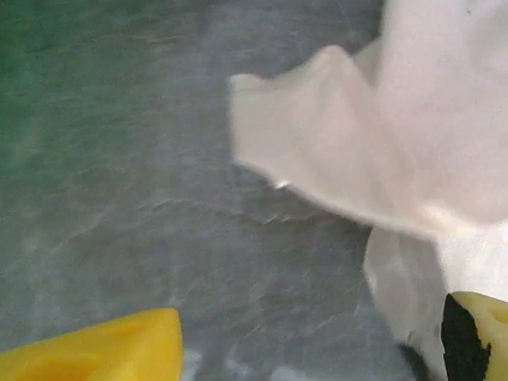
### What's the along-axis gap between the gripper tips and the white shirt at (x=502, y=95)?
approx. 7.2 centimeters

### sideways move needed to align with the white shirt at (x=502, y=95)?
right: 6.0 centimeters

